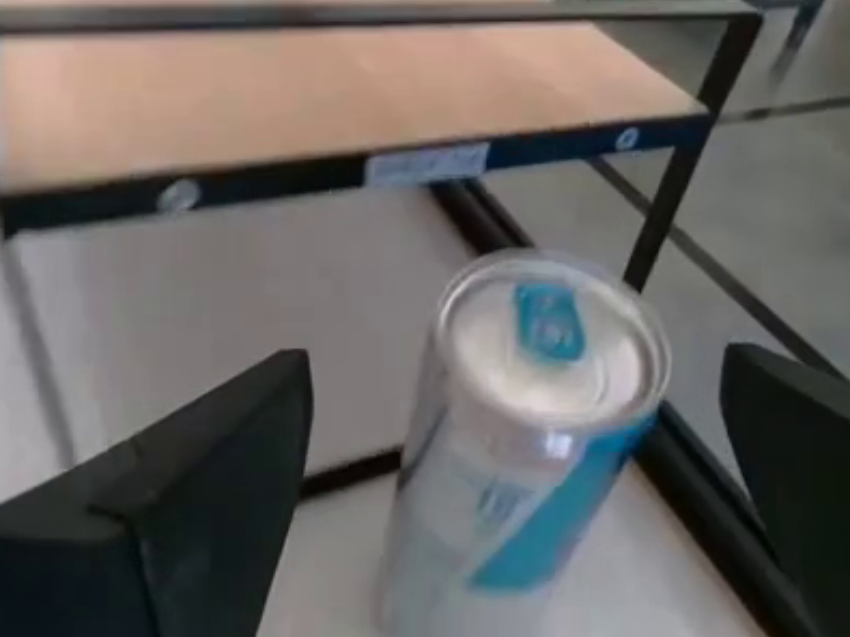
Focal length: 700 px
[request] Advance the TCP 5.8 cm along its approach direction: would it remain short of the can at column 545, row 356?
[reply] no
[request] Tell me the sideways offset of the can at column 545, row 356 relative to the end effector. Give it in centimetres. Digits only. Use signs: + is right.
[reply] 0.9
